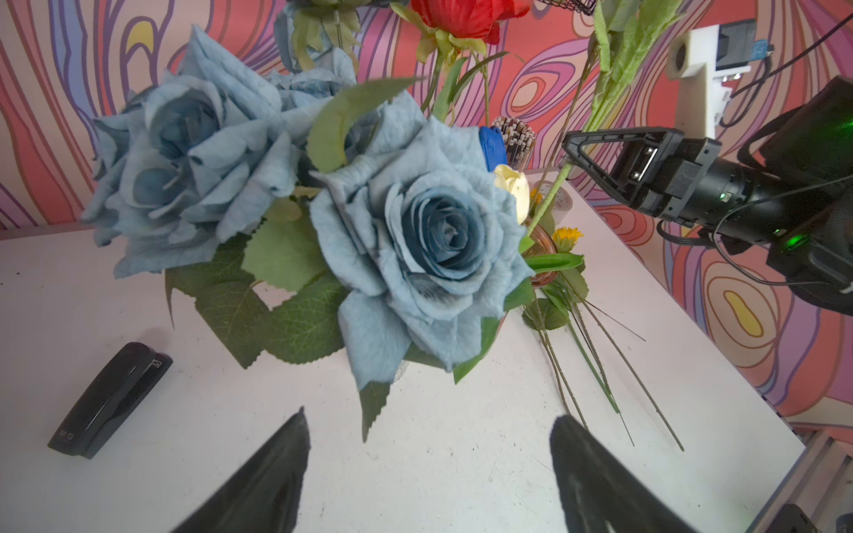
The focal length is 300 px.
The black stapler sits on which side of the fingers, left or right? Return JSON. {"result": "left"}
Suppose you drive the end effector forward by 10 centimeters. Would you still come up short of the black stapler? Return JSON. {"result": true}
